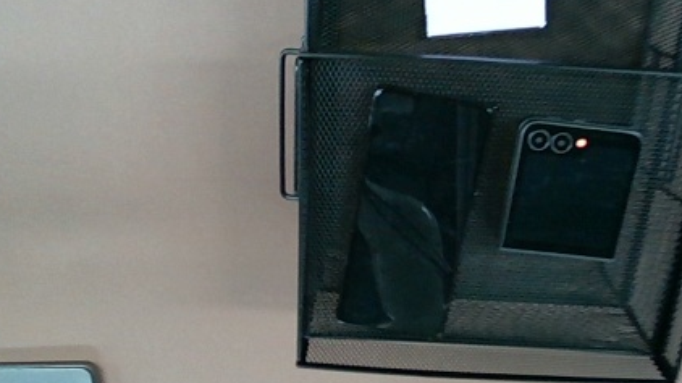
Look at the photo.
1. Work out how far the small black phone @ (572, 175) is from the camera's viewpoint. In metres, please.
Approximately 0.366 metres
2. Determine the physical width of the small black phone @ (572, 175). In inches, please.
Approximately 2.7 inches
